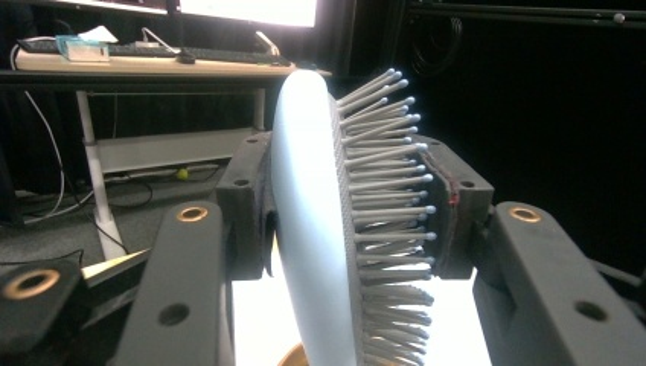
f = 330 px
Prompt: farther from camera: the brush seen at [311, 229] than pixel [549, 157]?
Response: no

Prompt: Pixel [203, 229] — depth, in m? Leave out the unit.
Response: 0.070

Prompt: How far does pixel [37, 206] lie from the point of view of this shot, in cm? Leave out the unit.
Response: 154.2

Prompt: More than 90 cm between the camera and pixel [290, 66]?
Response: yes

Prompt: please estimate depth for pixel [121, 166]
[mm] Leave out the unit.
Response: 1471

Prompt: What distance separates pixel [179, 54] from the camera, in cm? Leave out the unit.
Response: 117.6

